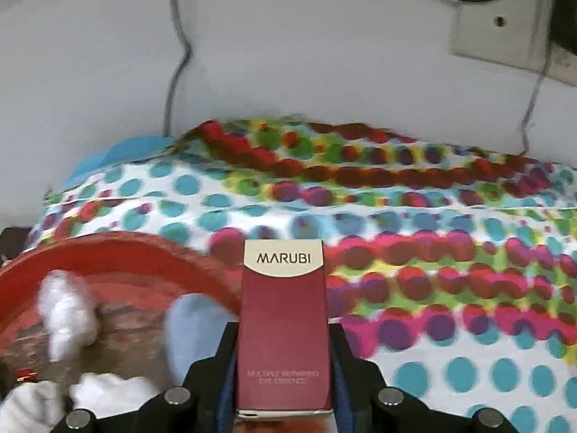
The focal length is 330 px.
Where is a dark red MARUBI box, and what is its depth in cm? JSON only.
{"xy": [282, 324], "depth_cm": 10.0}
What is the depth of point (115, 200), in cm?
27.2
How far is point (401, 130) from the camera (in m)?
0.321
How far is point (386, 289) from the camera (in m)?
0.227
